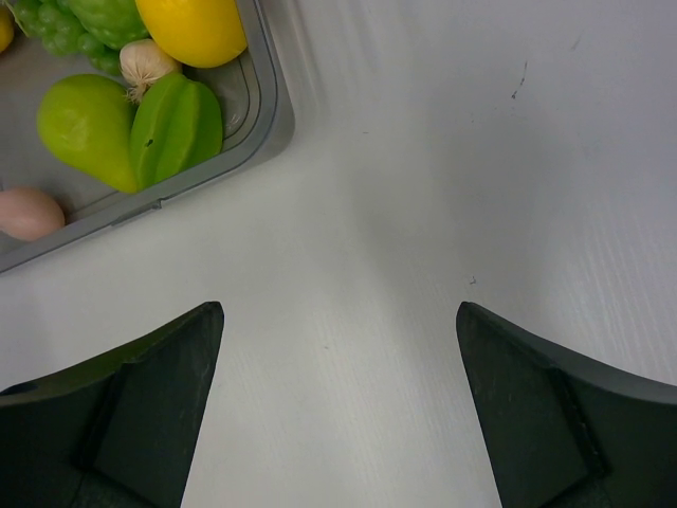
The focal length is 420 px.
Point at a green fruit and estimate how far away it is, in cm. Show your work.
Location: (86, 113)
Edges: (83, 74), (88, 172)
Size in the image = sqrt((88 - 83)^2 + (172 - 74)^2) = 98 px
True size: about 7.2 cm
Depth = focal length * true size / size in the image = 420 * 7.2 / 98 = 30.9 cm
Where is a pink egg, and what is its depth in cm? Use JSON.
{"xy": [32, 216], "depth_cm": 35.3}
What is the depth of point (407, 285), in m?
0.29
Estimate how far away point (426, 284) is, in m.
0.28
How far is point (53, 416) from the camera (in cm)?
6.4
